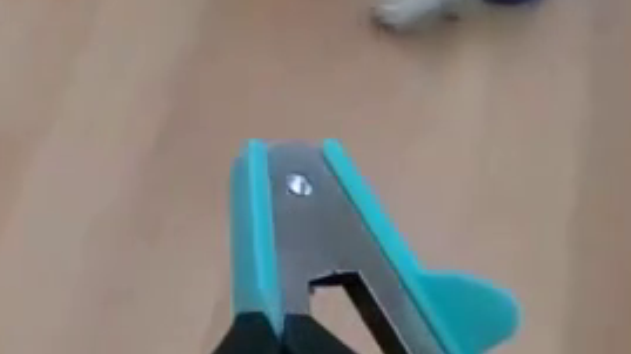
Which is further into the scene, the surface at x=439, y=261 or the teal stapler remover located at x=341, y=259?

The surface at x=439, y=261

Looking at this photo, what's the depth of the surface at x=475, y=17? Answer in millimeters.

399 millimeters

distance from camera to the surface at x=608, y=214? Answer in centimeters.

35.5 centimeters

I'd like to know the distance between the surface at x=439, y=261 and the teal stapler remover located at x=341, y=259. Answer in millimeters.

207 millimeters

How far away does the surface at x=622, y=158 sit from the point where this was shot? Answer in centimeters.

37.1 centimeters

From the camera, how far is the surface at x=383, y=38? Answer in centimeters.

38.4 centimeters

